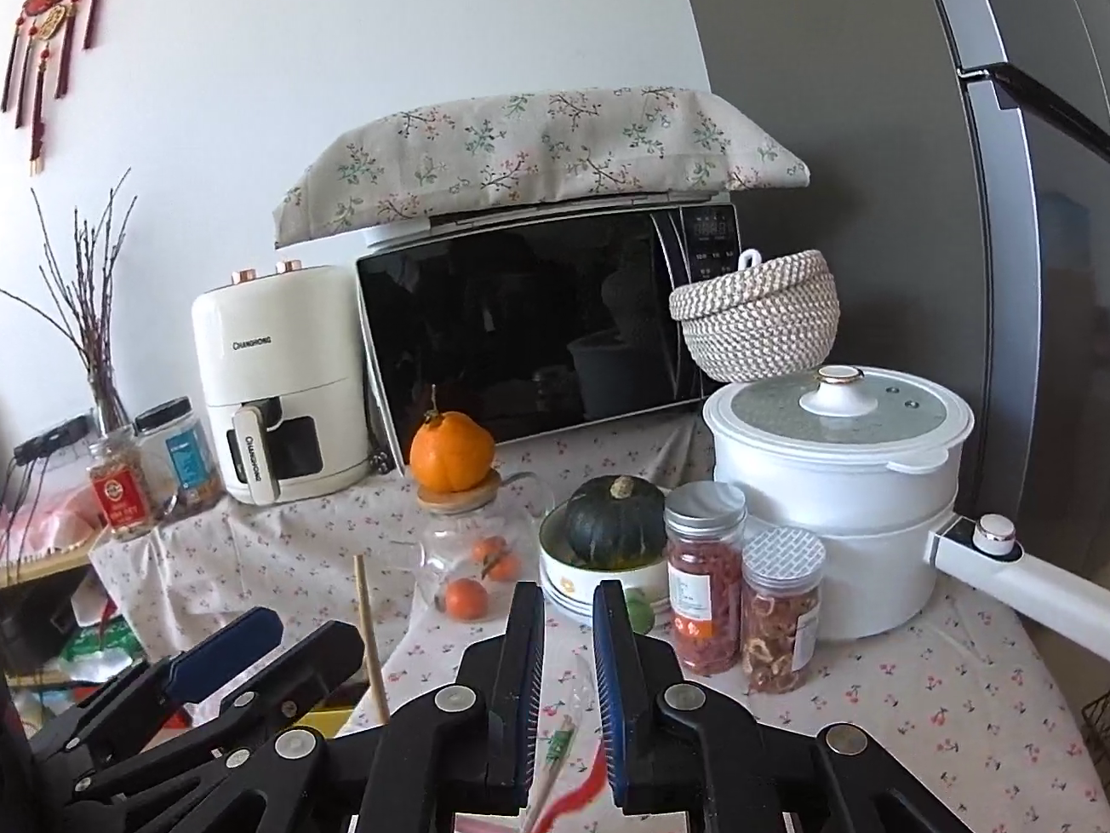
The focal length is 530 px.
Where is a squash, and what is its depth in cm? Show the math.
Position in the image: (450, 454)
Edges: (435, 492), (467, 415)
Apparent span = sqrt((467 - 435)^2 + (492 - 415)^2) = 83 px
Actual span: about 7.6 cm
Distance = focal length * actual span / apparent span = 530 * 7.6 / 83 = 48.5 cm
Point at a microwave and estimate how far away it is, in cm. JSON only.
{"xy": [531, 319], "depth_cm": 56.2}
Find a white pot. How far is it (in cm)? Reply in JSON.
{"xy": [848, 454], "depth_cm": 31.0}
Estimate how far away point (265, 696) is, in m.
0.117
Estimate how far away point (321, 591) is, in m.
0.622
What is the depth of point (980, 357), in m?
0.445
